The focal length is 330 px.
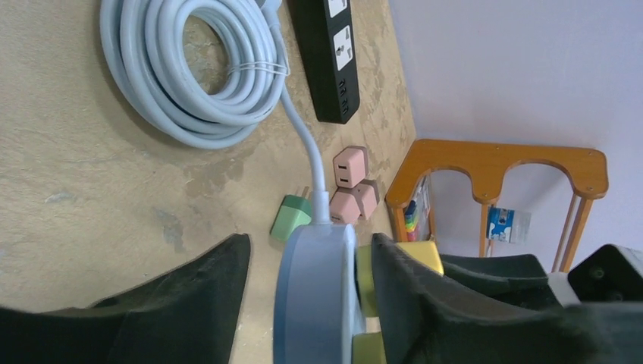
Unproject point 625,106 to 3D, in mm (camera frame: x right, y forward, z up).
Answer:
(420, 454, 111)

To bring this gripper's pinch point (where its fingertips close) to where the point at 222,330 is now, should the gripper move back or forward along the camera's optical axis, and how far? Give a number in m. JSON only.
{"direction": "back", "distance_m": 0.042}

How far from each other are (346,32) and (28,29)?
0.794 feet

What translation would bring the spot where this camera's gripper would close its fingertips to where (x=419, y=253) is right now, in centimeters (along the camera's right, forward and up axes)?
(5.9, 2.9, -1.2)

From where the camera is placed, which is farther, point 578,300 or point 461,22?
point 461,22

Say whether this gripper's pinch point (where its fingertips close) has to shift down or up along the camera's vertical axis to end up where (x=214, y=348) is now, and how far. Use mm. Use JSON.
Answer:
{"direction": "down", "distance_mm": 24}

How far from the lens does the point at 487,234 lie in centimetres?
63.4

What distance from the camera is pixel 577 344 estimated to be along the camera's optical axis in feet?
0.104

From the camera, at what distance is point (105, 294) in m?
0.198

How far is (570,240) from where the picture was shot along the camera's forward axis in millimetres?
550

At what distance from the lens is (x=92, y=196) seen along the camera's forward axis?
0.185 meters

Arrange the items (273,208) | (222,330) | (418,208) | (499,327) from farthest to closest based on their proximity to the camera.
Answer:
(418,208), (273,208), (222,330), (499,327)

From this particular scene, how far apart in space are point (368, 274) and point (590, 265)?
0.160m

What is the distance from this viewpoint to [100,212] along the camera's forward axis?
7.46 inches

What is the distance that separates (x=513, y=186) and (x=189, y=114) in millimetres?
659

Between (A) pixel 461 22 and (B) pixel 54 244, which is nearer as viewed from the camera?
(B) pixel 54 244

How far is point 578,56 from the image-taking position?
1.415 feet

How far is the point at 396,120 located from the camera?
1.878 feet

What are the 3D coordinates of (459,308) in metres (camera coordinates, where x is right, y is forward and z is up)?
(0.027, 0.067, -0.025)

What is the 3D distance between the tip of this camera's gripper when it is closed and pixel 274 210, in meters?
0.181

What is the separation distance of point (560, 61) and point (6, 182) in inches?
22.98

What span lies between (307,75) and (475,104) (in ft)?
1.179

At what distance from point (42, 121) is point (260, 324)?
251 millimetres

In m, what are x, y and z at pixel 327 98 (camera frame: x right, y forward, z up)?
(0.001, 0.341, 0.091)

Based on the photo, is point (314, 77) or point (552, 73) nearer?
point (314, 77)

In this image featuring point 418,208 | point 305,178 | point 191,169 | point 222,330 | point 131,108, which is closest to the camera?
point 222,330

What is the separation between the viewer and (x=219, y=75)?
0.812ft
